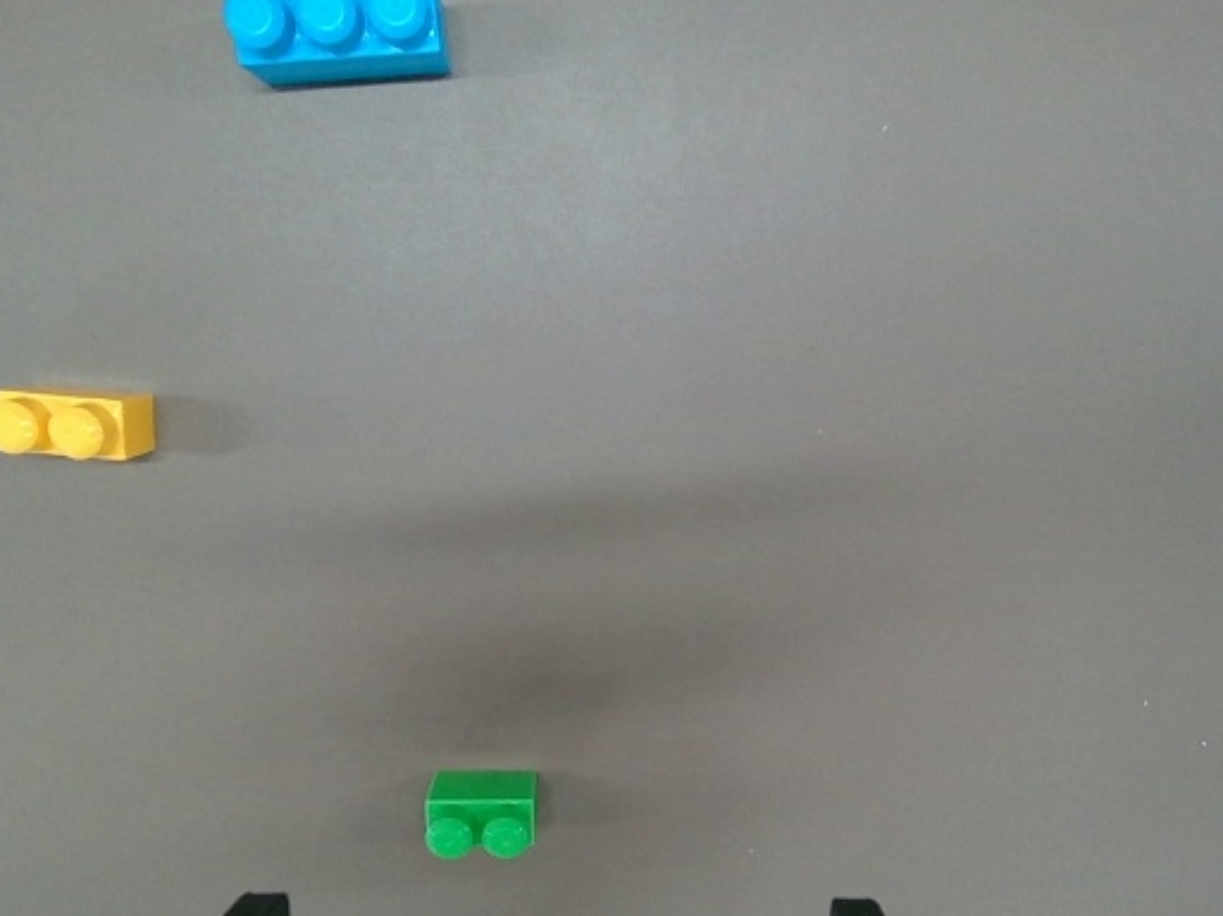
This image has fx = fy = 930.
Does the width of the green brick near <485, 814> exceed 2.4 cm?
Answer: Yes
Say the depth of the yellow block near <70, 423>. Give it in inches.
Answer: About 17.8 in
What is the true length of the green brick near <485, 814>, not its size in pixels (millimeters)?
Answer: About 65 mm
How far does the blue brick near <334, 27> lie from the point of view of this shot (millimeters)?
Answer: About 412 mm
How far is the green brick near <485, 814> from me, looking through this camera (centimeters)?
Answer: About 54.6 cm
